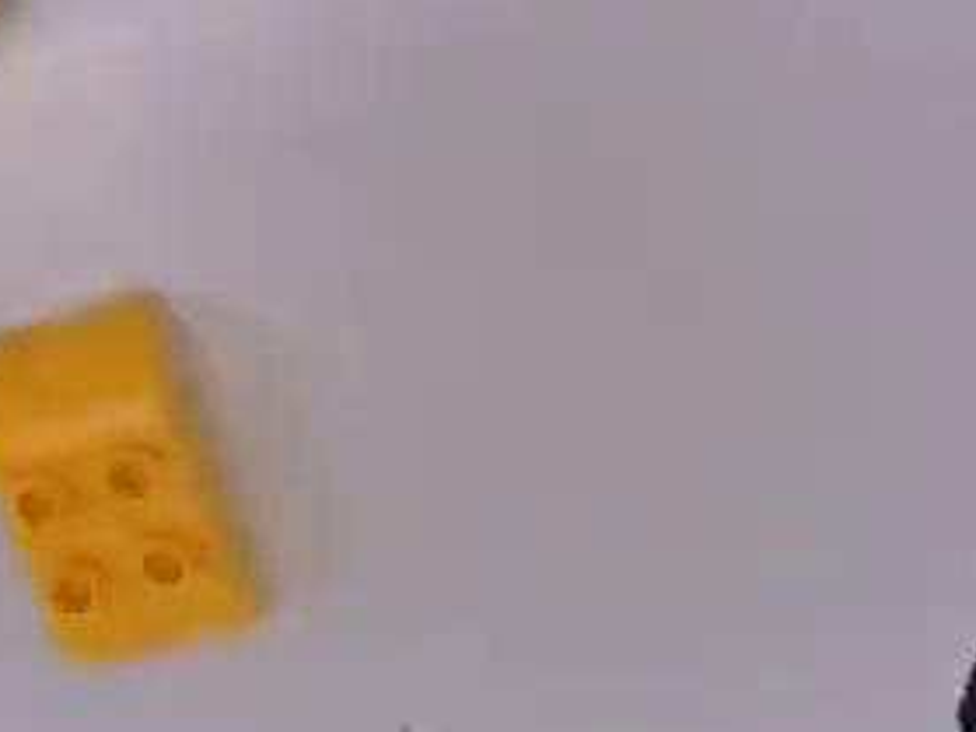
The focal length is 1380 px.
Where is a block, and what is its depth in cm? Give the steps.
Pixel: (89, 429)
Endpoints: (53, 320), (163, 649)
Apparent span = sqrt((163 - 53)**2 + (649 - 320)**2) = 347 px
Actual span ~ 5.8 cm
Distance = focal length * actual span / apparent span = 1380 * 5.8 / 347 = 23.1 cm
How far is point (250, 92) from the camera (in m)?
0.23
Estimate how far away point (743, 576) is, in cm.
24.3
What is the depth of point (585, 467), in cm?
24.0
